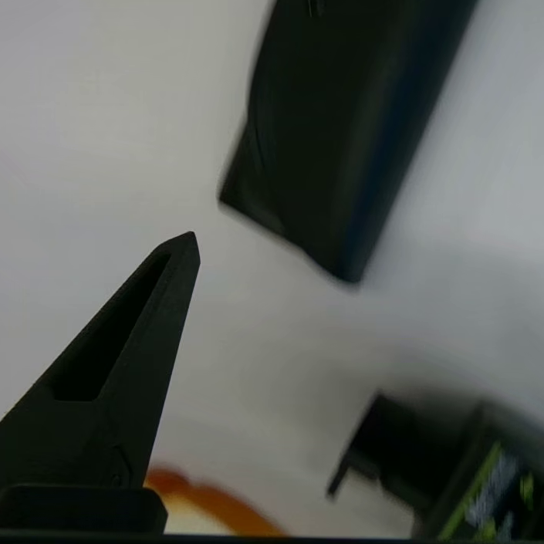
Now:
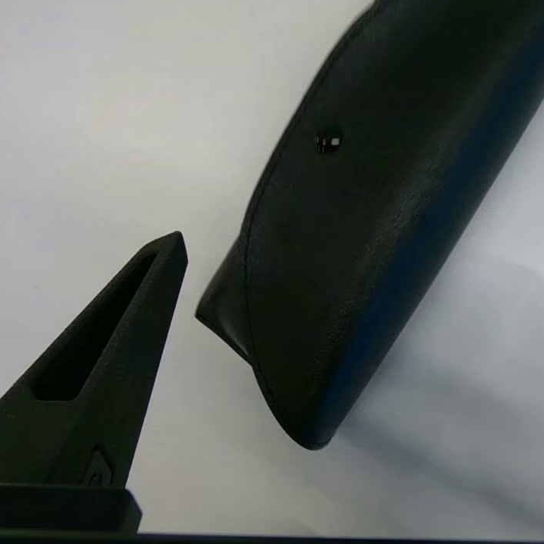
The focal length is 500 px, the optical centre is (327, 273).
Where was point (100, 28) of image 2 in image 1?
out of view
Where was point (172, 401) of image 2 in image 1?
[226, 311]
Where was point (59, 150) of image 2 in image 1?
[81, 106]
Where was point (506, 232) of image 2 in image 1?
[506, 107]
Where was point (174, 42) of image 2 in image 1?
out of view
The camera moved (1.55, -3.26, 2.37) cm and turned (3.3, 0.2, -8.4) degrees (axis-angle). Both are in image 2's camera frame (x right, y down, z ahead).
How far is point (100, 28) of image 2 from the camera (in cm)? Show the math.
Match in image 1: out of view, so can't triangulate
Depth ≈ 26.6 cm
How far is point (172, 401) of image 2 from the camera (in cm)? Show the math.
Match in image 1: (226, 311)
Lens distortion: small
Corrected for the turn = (226, 311) rotated by (-3.3, -0.2, 8.4) degrees = (217, 325)
Shift in y = 325 - 401 = -76 px
Pixels from centre = 325 - 273 = 52 px
Depth = (focal length · move down - pixels from centre · move ahead) / shift = (500 · (-3.26) - 52 · 2.37) / (-76) = (-1630 - 123.24) / (-76) = -1753.24 / (-76) = 23.1 cm
